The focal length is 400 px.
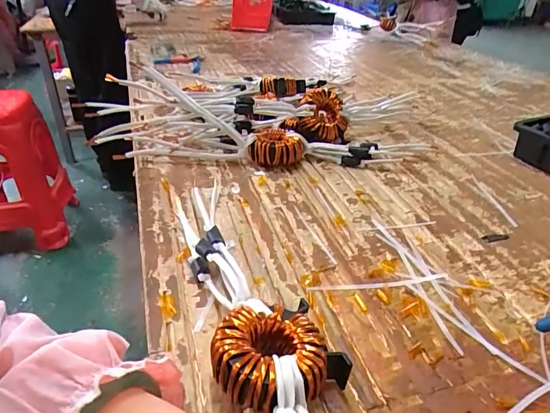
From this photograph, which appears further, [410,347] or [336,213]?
[336,213]

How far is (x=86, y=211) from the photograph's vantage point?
1.666 metres

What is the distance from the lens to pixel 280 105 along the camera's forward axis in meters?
0.646

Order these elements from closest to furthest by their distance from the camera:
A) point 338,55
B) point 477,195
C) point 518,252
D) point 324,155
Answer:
point 518,252 < point 477,195 < point 324,155 < point 338,55

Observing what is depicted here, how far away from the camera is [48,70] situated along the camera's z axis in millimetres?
1868

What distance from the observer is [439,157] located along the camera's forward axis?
26.26 inches

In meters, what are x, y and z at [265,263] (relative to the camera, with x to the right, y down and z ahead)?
(-0.011, 0.064, 0.455)

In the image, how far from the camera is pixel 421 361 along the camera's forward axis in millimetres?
357

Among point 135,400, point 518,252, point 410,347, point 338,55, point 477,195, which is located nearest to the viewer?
point 135,400

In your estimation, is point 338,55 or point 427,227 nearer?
point 427,227

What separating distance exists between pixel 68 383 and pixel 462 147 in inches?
27.30

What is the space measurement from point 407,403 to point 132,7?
1.800m

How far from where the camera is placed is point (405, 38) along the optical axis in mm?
1343

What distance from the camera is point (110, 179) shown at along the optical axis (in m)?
1.802

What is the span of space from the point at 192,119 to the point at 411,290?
430 millimetres

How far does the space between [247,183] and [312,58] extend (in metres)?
0.677

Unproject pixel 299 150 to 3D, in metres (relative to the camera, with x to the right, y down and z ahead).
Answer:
(0.039, -0.090, 0.639)

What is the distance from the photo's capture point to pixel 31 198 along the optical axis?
1.365 meters

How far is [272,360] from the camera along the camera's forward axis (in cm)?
30.0

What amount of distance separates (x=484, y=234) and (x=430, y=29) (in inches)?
39.40

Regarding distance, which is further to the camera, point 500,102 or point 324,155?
point 500,102

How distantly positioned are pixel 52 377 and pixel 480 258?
446 millimetres

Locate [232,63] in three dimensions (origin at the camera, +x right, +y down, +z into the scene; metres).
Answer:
(-0.122, -0.405, 1.130)
